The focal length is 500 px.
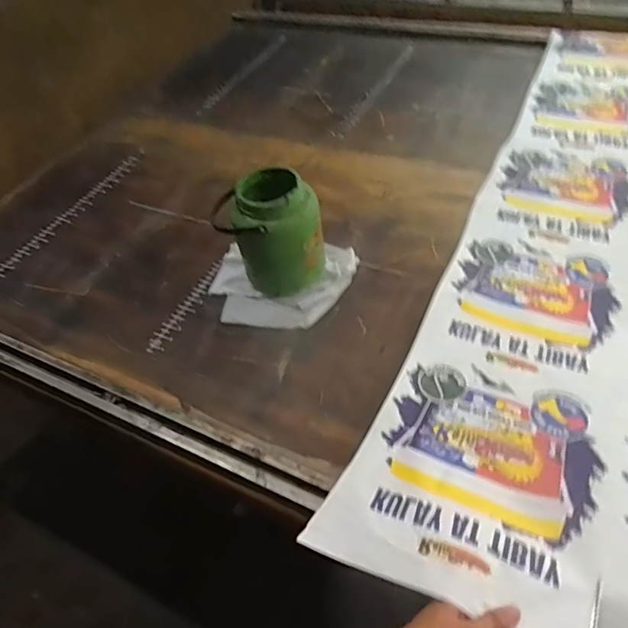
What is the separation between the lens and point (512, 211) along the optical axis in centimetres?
111.4

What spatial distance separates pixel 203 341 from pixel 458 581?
601 mm

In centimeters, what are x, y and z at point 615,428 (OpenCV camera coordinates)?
(42.8, 16.3, 70.6)

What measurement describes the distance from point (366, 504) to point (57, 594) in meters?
1.57

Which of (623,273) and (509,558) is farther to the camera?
(623,273)

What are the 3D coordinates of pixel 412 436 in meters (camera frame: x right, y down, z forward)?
(0.145, 0.179, 0.726)

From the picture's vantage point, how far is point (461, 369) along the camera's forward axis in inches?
32.19

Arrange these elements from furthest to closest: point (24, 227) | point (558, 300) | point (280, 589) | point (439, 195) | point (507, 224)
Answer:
1. point (280, 589)
2. point (24, 227)
3. point (439, 195)
4. point (507, 224)
5. point (558, 300)

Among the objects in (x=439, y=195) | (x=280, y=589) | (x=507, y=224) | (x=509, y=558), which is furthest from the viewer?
(x=280, y=589)

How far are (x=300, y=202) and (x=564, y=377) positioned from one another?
0.52 metres

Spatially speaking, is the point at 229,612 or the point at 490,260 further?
the point at 229,612

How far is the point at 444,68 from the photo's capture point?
1574mm

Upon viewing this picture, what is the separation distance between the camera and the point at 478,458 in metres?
0.69

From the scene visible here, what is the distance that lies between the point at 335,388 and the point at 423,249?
0.41 metres

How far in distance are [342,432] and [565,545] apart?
1.122 ft

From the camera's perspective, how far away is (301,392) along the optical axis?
860mm

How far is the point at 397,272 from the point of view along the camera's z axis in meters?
1.04

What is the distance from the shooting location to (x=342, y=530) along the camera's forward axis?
1.958ft

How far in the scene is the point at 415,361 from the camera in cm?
83.1

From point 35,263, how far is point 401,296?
886mm

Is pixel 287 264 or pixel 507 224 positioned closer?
pixel 287 264

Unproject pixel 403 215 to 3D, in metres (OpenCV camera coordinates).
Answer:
(0.212, -0.235, 1.182)

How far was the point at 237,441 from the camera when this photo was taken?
0.79 m
